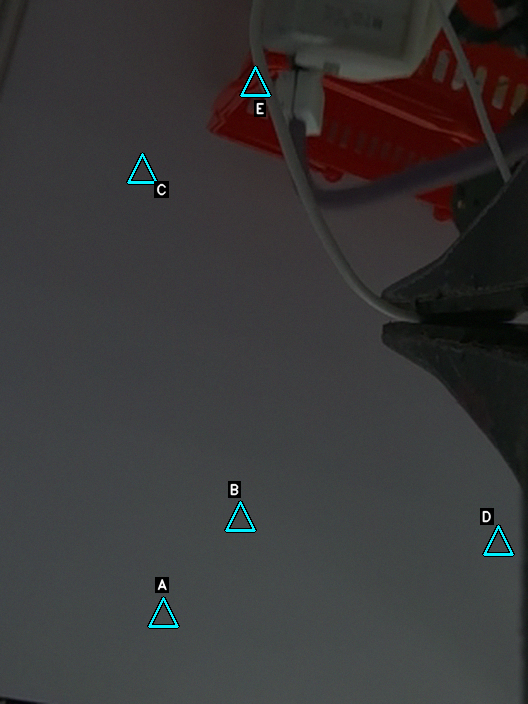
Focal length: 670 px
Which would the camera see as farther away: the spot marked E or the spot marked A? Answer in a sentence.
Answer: Between the spot marked E and the spot marked A, the more distant from the lens is the spot marked A.
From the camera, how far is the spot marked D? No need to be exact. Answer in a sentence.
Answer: By my estimate, the spot marked D is 868 mm from the camera.
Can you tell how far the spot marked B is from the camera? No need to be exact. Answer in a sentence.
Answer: Looking through the camera, the spot marked B is about 815 mm away.
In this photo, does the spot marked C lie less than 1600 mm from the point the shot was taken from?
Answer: yes
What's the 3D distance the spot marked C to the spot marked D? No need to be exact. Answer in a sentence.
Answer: As the crow flies, the spot marked C to the spot marked D is 639 mm.
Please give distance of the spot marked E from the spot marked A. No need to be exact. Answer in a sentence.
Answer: The segment joining the spot marked E and the spot marked A has a length of 619 mm.
